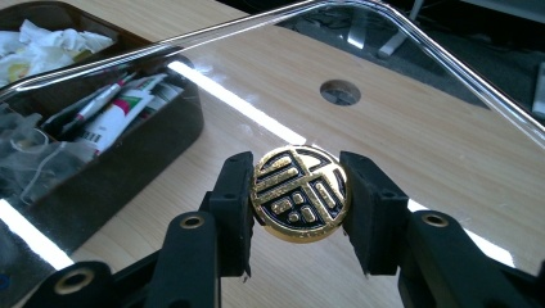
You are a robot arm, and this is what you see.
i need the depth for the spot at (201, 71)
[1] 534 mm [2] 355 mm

2

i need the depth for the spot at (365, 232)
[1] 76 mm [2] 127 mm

1

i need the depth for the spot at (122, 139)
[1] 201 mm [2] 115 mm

1

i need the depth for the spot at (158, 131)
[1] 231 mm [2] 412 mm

1

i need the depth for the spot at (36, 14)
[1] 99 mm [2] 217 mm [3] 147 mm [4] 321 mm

4

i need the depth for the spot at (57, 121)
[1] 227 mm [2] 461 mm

1

